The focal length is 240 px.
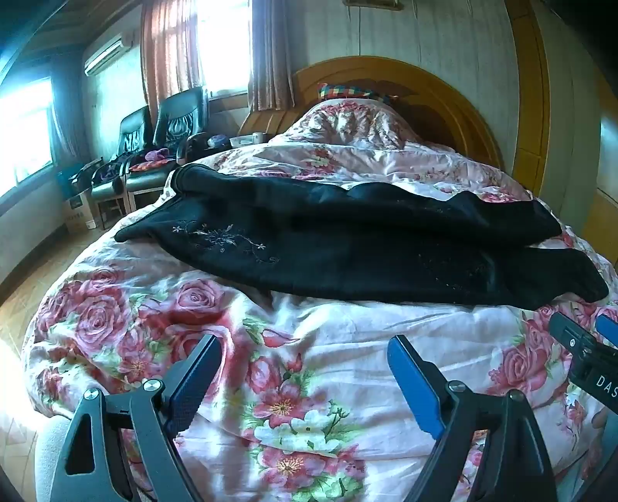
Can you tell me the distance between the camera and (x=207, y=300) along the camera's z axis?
0.25 metres

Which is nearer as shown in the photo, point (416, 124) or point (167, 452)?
point (167, 452)

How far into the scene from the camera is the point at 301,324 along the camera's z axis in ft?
0.76

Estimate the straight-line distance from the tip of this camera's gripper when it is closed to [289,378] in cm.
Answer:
8.8

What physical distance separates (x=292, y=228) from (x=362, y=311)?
7.21 inches

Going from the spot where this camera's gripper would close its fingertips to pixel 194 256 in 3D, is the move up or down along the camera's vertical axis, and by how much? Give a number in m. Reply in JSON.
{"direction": "up", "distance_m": 0.053}

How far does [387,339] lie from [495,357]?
0.397ft

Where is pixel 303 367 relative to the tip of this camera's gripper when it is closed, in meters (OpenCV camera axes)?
(0.000, 0.051, 0.068)

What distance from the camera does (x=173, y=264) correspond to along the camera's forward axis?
28.8 centimetres

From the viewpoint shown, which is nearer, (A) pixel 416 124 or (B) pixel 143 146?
(A) pixel 416 124

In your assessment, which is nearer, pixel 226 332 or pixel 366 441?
pixel 366 441

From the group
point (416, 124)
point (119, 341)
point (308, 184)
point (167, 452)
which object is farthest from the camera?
point (416, 124)

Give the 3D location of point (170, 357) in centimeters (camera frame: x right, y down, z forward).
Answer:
(-13.3, 8.8, 19.9)

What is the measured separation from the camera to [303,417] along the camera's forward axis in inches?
6.75

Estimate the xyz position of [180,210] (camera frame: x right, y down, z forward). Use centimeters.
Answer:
(-22.2, -10.7, 37.5)

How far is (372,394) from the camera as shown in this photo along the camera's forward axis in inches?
6.87

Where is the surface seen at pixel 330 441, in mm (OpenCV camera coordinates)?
(21, 138, 155)

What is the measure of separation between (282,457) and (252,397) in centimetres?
6.0

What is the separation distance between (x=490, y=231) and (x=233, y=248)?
1.417 ft

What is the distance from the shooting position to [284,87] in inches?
54.87

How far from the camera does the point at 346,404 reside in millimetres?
173

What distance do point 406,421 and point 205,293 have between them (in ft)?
0.80

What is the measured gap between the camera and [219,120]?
1702mm

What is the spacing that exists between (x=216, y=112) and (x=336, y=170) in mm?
1736

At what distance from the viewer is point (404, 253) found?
1.023ft

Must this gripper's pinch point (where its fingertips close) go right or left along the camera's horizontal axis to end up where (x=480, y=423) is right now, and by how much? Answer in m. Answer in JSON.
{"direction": "right", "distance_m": 0.059}

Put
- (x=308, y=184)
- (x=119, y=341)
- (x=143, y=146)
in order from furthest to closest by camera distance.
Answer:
(x=143, y=146), (x=308, y=184), (x=119, y=341)
